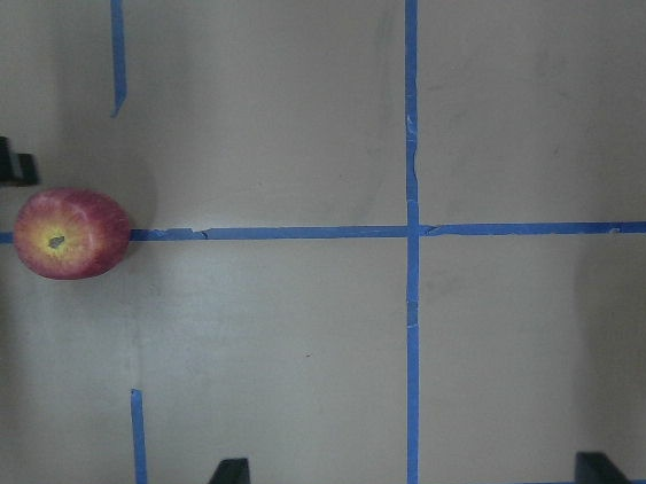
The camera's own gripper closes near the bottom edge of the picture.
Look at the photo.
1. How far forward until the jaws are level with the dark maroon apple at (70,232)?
About 9.5 in.
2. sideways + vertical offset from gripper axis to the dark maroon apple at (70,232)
Left: 9.3 in, up: 2.6 in.
